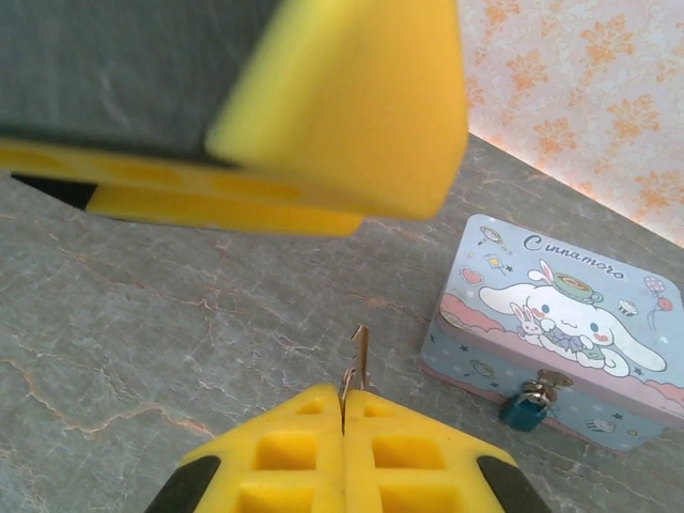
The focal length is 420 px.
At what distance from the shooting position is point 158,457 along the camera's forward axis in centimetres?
27.3

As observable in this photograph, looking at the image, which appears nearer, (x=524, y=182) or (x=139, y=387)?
(x=139, y=387)

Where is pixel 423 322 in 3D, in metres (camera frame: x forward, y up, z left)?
(0.373, -0.062, -0.069)

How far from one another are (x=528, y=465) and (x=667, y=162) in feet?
1.336

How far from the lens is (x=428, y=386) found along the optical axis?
33.1cm

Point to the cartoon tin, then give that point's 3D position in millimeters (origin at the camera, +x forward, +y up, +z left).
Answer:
(556, 321), at (296, -48, -149)

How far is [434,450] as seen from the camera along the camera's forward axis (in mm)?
70

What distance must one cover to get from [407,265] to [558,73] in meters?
0.336

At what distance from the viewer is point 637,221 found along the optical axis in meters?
0.525

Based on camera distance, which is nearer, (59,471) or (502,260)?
(59,471)

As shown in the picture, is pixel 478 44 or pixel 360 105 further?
pixel 478 44

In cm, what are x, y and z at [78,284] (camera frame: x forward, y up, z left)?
(35.7, -2.7, 23.1)

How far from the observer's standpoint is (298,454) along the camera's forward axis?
0.240 feet

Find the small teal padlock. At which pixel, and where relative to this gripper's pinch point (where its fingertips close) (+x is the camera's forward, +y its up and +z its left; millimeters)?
(526,409), offset (206, -78, -130)

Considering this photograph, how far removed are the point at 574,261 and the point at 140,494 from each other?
0.355 m

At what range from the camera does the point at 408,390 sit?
327mm

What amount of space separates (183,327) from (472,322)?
228 millimetres

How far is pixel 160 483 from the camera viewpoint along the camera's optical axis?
10.35 inches

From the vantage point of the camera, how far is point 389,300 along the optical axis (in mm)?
385

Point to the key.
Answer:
(360, 358)
